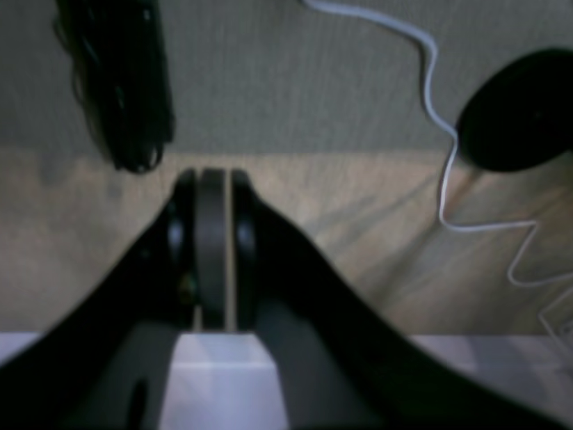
Is point x=397, y=18 out past 99 mm from the camera? Yes or no?
yes
Report the depth value at point x=412, y=75. (in millimeters) Number only.
249
Please tell me the depth of point x=463, y=10 as seen from the camera. (in millimeters) Number only.
229
